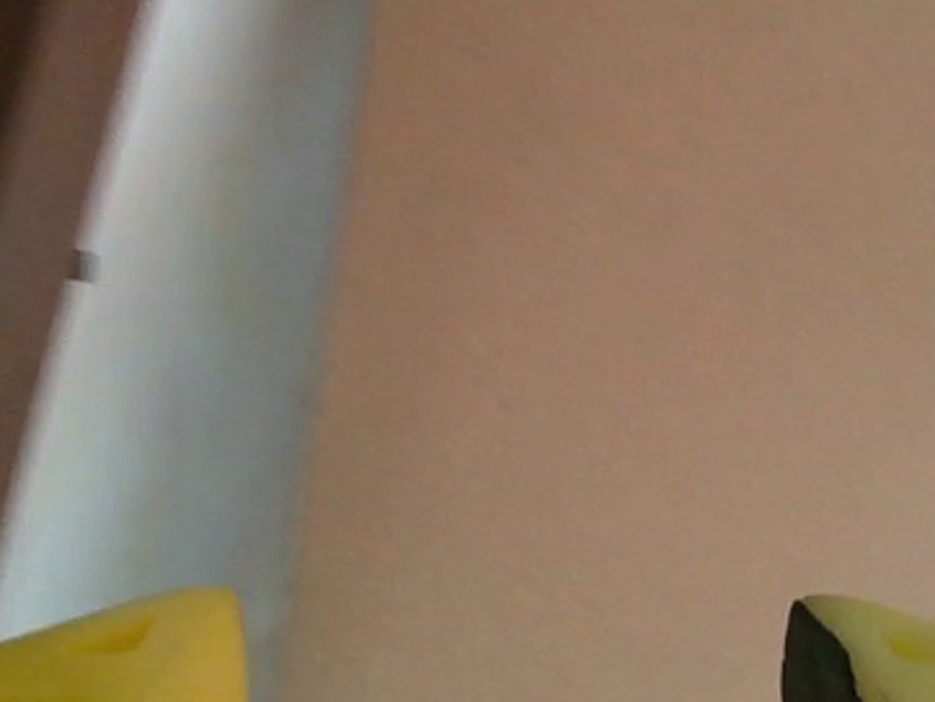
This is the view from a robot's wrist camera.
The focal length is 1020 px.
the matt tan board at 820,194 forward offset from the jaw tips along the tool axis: 13.7 centimetres
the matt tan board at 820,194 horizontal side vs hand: right
